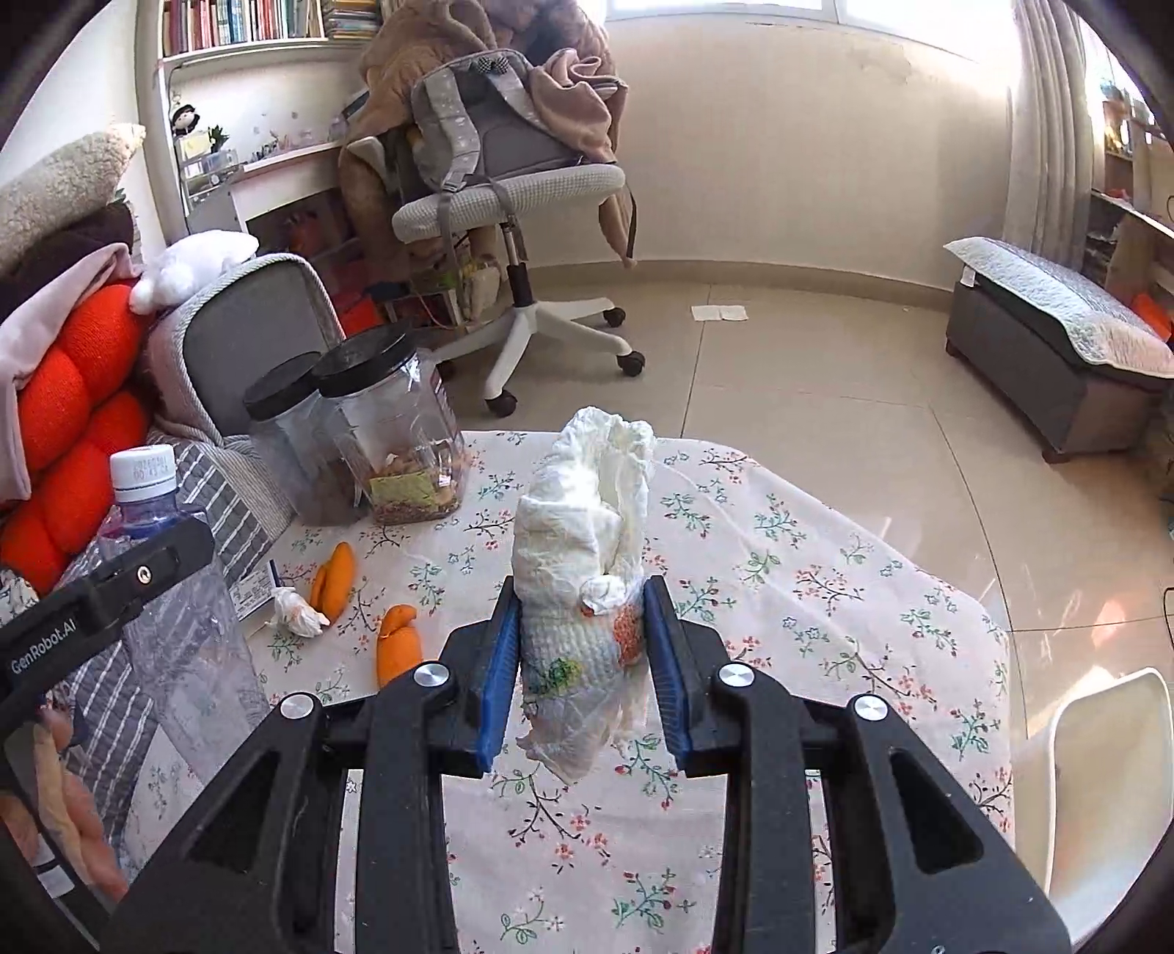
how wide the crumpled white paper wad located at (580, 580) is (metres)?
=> Close to 0.031m.
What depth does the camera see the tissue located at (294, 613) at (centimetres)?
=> That's 29.9cm.
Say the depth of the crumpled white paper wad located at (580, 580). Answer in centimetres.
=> It's about 10.1cm away.
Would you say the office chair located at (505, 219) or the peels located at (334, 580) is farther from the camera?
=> The office chair, it's more distant.
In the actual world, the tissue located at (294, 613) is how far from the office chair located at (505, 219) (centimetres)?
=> Roughly 73.3cm in a straight line.
